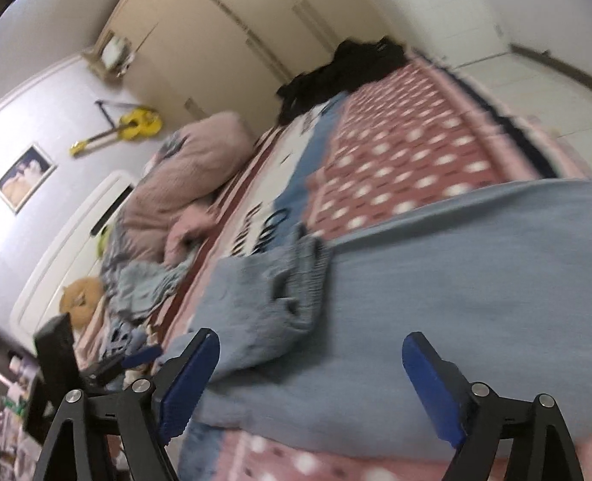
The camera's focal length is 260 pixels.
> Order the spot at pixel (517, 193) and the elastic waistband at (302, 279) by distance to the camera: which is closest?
The spot at pixel (517, 193) is closer to the camera.
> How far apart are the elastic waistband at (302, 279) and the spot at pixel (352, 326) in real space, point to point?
Approximately 68 millimeters.
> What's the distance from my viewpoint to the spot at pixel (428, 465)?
Depth: 92 millimeters.
